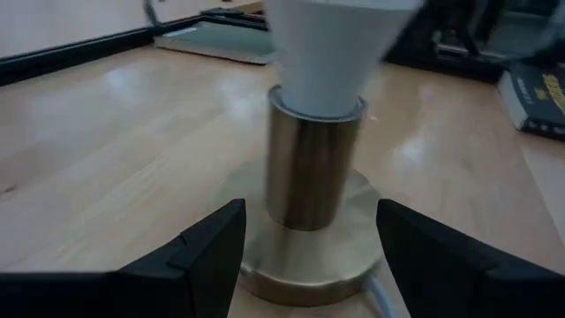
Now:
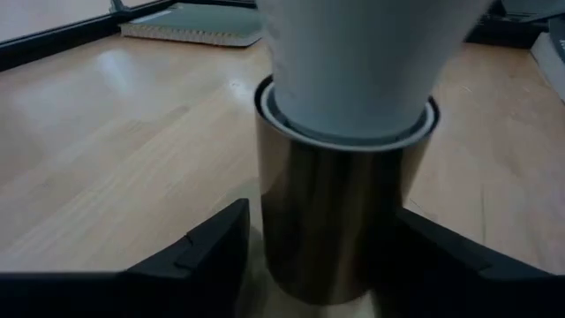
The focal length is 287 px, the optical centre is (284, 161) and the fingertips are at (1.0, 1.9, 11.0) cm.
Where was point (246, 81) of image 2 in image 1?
[262, 93]
